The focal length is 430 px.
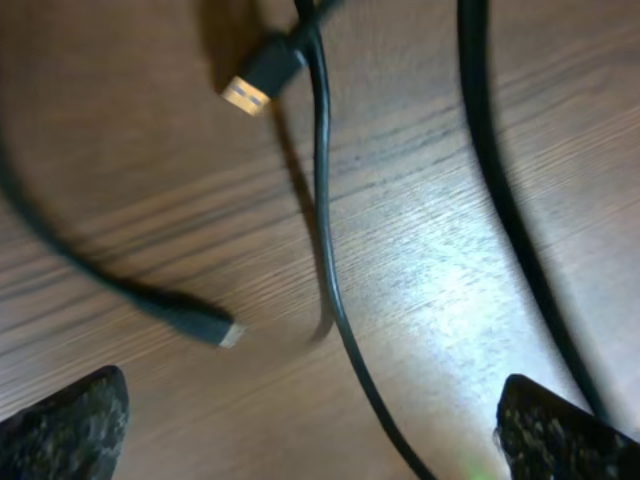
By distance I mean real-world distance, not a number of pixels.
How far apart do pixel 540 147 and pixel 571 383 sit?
173mm

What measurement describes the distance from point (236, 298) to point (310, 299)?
0.033 metres

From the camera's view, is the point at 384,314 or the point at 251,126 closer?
the point at 251,126

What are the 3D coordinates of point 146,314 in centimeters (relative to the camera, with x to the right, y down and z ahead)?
(-7.0, 3.0, 17.4)

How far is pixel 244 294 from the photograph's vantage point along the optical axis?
0.608ft

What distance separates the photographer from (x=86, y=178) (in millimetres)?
150

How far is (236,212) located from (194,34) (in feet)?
0.213

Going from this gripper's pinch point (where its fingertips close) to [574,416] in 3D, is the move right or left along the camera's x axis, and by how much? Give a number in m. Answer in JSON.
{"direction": "right", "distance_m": 0.044}

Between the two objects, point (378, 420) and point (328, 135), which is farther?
point (378, 420)

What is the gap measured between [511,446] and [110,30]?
161 millimetres

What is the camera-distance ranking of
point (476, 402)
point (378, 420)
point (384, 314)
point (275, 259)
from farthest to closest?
point (476, 402) → point (378, 420) → point (384, 314) → point (275, 259)

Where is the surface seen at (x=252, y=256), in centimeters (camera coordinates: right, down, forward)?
(-2.8, 0.7, 18.1)

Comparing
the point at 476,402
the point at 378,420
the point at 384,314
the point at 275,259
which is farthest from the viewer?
the point at 476,402

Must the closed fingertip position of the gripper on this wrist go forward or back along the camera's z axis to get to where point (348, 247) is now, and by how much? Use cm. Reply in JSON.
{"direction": "forward", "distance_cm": 9.8}

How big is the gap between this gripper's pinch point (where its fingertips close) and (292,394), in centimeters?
12.5

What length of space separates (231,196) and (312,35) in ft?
0.218

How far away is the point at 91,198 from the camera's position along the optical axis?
0.153m

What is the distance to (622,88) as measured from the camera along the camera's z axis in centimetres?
21.2

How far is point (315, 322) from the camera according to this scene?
202 millimetres

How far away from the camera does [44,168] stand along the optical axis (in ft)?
0.476

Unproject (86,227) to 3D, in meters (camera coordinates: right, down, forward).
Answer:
(-0.084, -0.005, 0.156)

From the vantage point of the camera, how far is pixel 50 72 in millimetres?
136

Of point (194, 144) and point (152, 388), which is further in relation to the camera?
point (152, 388)

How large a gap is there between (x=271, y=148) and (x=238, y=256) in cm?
4.6

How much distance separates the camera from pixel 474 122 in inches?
7.54

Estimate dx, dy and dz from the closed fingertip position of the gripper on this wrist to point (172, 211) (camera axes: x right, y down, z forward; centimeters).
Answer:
(-5.5, -4.5, 6.9)

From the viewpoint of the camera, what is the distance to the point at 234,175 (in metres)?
0.166
